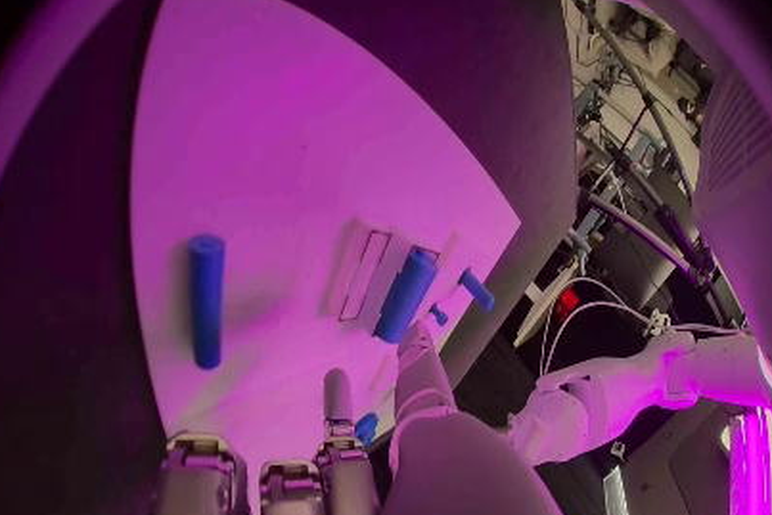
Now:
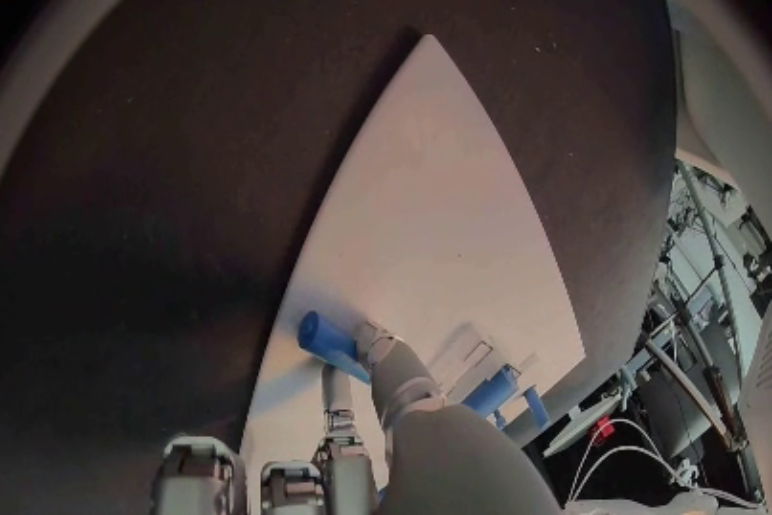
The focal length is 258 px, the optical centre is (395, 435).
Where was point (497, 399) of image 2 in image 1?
[418, 287]
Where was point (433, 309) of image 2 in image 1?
[304, 218]
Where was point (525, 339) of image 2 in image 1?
[437, 218]
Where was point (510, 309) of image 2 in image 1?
[402, 187]
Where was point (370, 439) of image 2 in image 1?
[303, 387]
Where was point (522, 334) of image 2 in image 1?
[429, 212]
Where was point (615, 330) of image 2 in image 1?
[547, 188]
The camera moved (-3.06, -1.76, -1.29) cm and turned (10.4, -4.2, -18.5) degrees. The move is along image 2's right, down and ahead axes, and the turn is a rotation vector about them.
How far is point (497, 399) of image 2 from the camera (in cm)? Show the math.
Same point in image 1: (418, 287)
Lens distortion: too large to triangulate
Estimated depth ≈ 19.1 cm
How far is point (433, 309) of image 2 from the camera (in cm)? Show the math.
Same point in image 1: (304, 218)
Lens distortion: too large to triangulate
Estimated depth ≈ 13.2 cm
